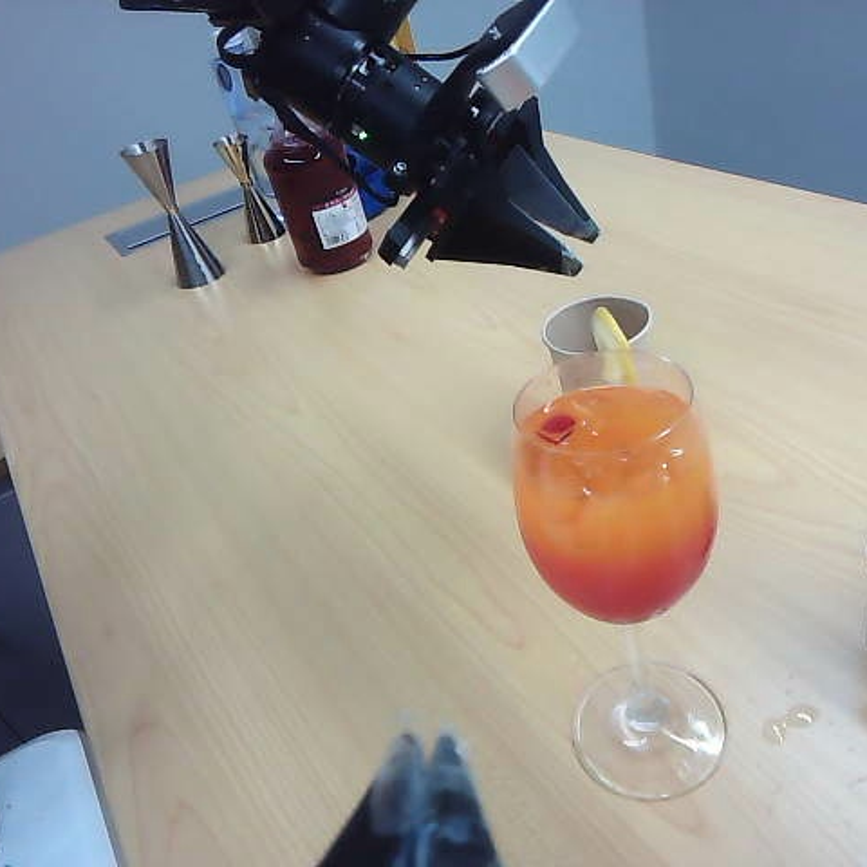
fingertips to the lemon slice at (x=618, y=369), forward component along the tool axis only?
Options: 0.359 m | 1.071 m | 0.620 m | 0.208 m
0.208 m
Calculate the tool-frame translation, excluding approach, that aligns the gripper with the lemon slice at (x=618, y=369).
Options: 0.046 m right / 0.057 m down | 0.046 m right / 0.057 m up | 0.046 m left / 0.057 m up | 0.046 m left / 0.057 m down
0.046 m right / 0.057 m down
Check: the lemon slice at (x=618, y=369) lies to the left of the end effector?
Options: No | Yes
No
